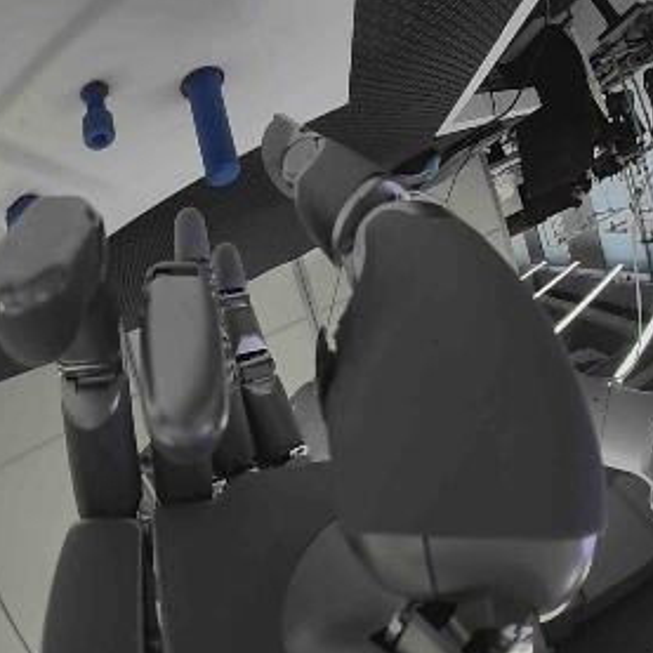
[INFO] the blue cylinder seen at column 210, row 126 camera range: 122 millimetres.
[INFO] the spot at column 67, row 159/the spot at column 149, row 53 closer to camera: The spot at column 149, row 53.
[INFO] extra depth of the spot at column 45, row 397 over the spot at column 394, row 22: 802 millimetres.
[INFO] nearer the camera, the spot at column 295, row 357 or the spot at column 583, row 243: The spot at column 295, row 357.
[INFO] dist the spot at column 149, row 53 to the blue cylinder seen at column 210, row 126: 38 millimetres.
[INFO] Euclidean distance the spot at column 67, row 159 to the spot at column 326, row 293: 1423 millimetres.
[INFO] the spot at column 326, row 293 depth: 1534 millimetres.
